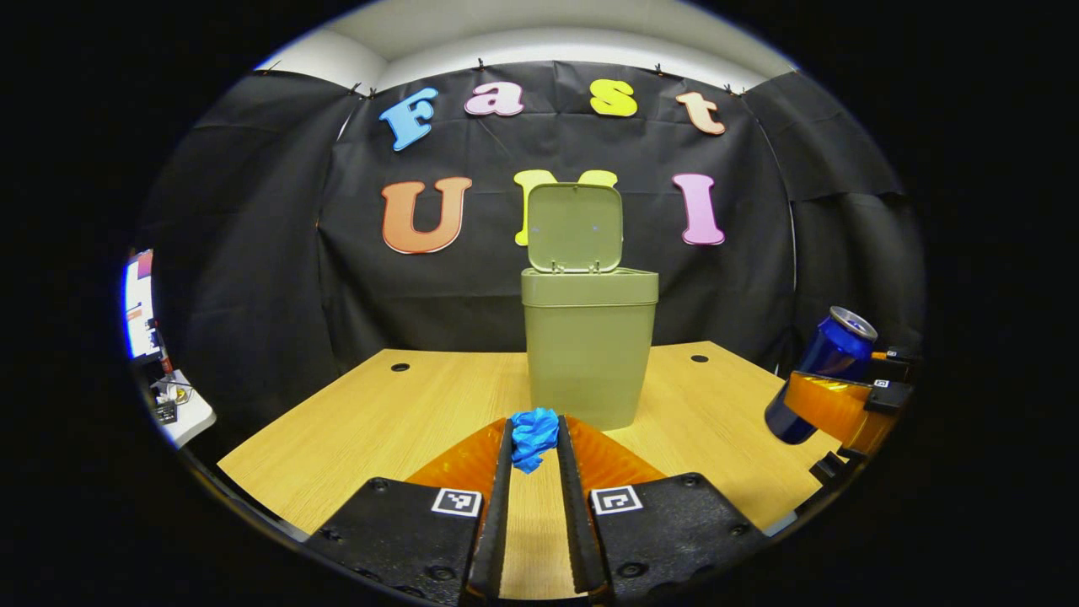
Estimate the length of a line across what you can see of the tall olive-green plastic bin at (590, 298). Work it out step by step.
Actual size ≈ 17.0 cm
Opposite edges: (523, 301), (653, 311)
Size in the image = √((653 − 523)² + (311 − 301)²) = 130 px
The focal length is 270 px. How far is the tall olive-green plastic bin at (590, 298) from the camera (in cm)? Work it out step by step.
Depth = focal length × actual size ÷ size in the image = 270 × 17.0 ÷ 130 = 35.3 cm
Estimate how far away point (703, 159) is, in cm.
67.1
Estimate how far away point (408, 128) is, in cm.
63.6
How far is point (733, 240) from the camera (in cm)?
71.8
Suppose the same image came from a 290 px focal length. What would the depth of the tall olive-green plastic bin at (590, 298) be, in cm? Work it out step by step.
Depth = focal length × actual size ÷ size in the image = 290 × 17.0 ÷ 130 = 37.9 cm
